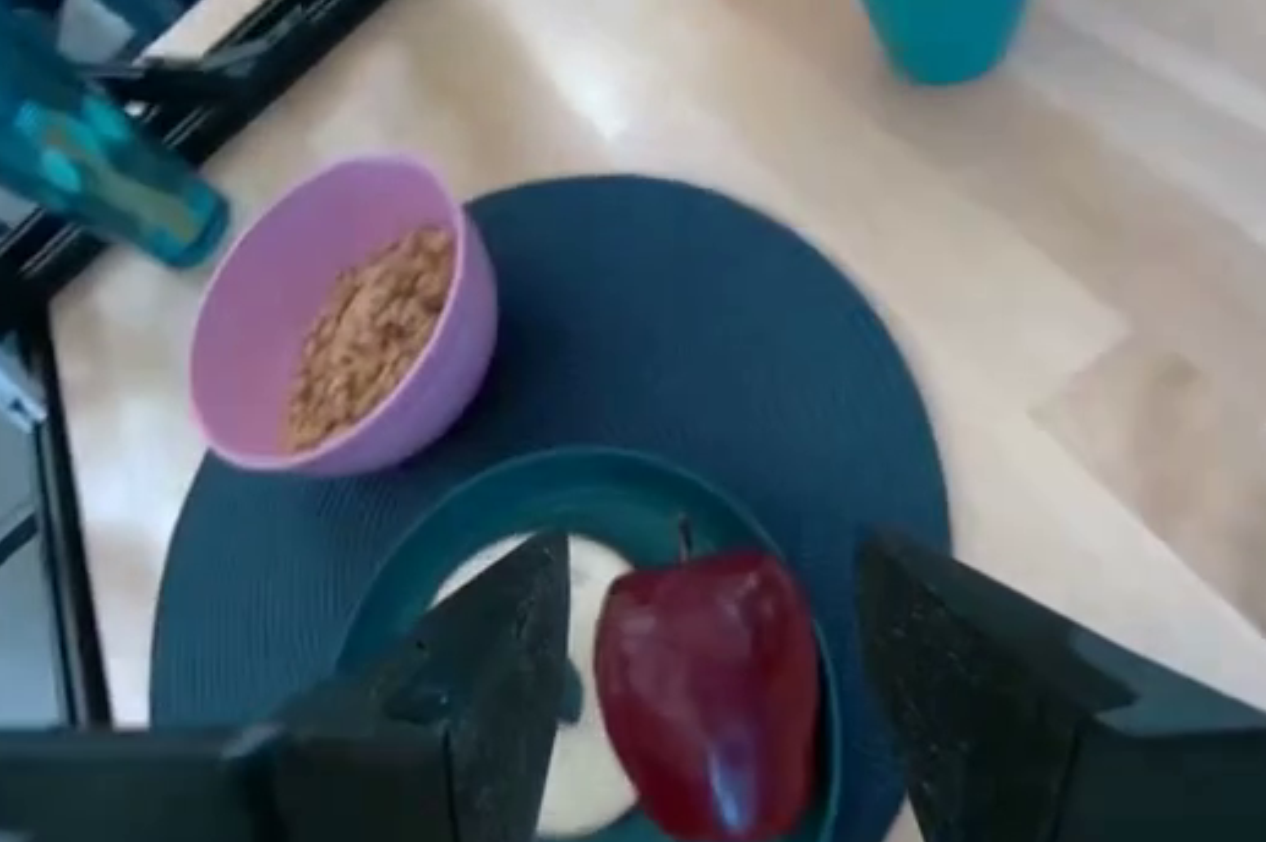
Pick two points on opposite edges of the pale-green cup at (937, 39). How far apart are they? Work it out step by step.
Actual size ~ 5.4 cm
Endpoints: (877, 39), (1012, 39)
Apparent size = 1012 - 877 = 135 px
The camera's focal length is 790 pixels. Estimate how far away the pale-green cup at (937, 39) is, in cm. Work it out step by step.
Depth = focal length * actual size / apparent size = 790 * 5.4 / 135 = 31.6 cm
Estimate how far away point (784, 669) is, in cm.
22.3
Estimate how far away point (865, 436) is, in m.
0.296
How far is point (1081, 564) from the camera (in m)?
0.255
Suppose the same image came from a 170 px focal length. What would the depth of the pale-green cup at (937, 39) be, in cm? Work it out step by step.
Depth = focal length * actual size / apparent size = 170 * 5.4 / 135 = 6.8 cm
